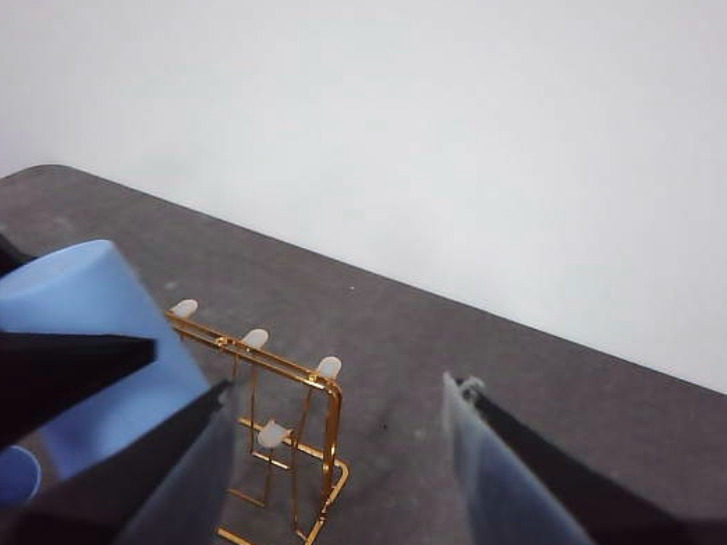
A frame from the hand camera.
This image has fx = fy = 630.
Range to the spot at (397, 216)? approx. 35.2 inches
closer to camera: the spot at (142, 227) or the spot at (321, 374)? the spot at (321, 374)
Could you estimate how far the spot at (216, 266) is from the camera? approx. 35.9 inches
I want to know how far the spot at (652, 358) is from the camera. approx. 33.5 inches
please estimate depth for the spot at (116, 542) approx. 2.8 inches
